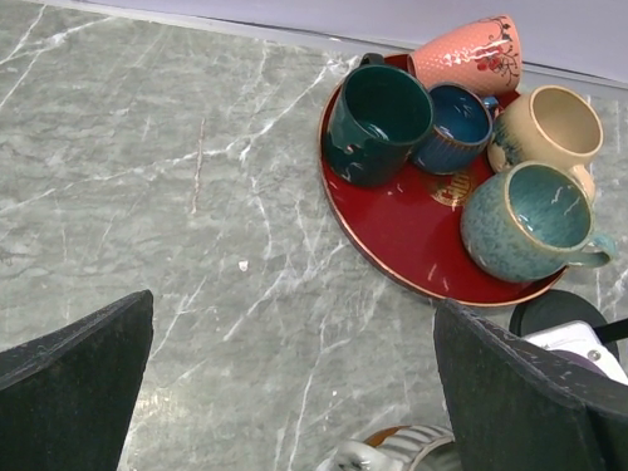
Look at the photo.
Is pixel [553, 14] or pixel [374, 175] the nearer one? Pixel [374, 175].
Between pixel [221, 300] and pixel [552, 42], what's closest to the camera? Pixel [221, 300].
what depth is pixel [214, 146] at 47.9 centimetres.
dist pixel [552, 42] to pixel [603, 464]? 68.3 centimetres.
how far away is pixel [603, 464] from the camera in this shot 6.1 centimetres.
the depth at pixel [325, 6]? 56.2 centimetres.
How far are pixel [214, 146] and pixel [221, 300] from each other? 15.6 centimetres.
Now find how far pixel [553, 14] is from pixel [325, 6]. 27.0 centimetres.
